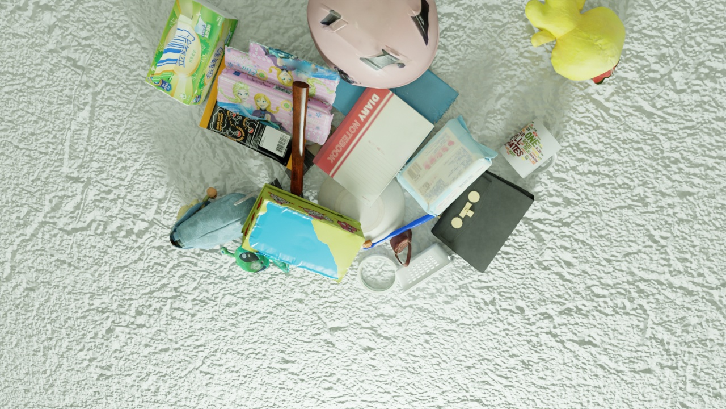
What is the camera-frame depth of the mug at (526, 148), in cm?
100.1
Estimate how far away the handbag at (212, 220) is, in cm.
110.4
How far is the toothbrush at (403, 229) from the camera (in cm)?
108.1
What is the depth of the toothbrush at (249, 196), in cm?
104.0
